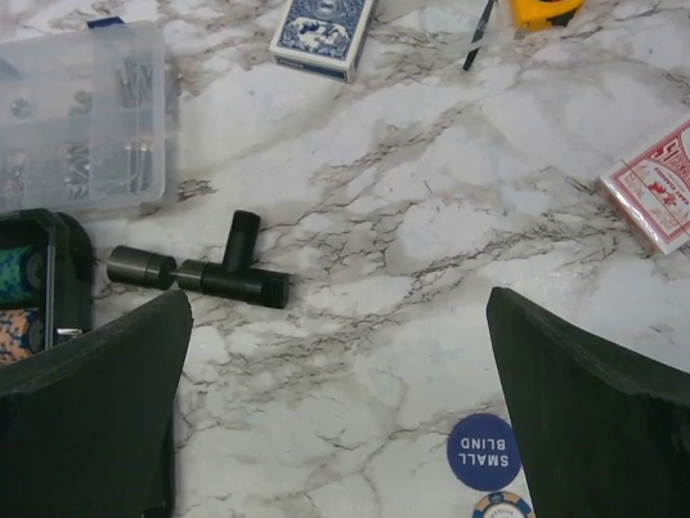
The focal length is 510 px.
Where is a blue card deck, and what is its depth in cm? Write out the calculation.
Location: (319, 39)
Opposite edges: (287, 0), (368, 25)
Span in the image = sqrt((368 - 287)**2 + (25 - 0)**2) = 85 px
Actual span ~ 6.7 cm
Depth = focal length * actual span / span in the image = 510 * 6.7 / 85 = 40.2 cm
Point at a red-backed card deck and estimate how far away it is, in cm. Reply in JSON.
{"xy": [688, 178], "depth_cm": 32.2}
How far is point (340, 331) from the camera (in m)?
0.35
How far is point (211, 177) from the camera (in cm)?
38.5
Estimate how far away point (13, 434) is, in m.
0.07
